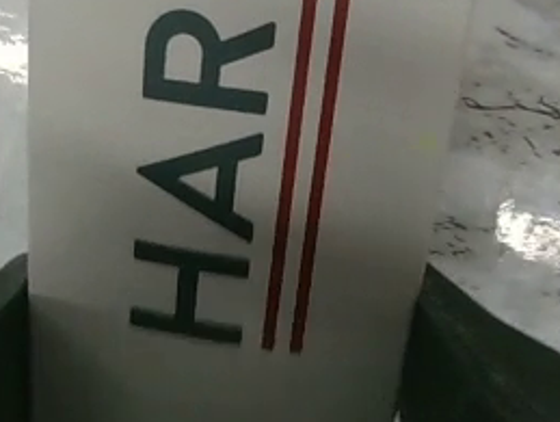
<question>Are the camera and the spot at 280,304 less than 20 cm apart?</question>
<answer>yes</answer>
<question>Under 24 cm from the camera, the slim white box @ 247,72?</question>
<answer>yes</answer>
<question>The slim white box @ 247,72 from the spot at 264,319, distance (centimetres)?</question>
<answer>3.5 cm</answer>
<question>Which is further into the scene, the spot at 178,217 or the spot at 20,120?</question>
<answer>the spot at 20,120</answer>
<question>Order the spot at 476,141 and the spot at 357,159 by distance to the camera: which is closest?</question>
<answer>the spot at 357,159</answer>
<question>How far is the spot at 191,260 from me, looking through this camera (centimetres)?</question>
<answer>11.7 cm</answer>
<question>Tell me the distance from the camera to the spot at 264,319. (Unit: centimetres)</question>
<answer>12.0 cm</answer>
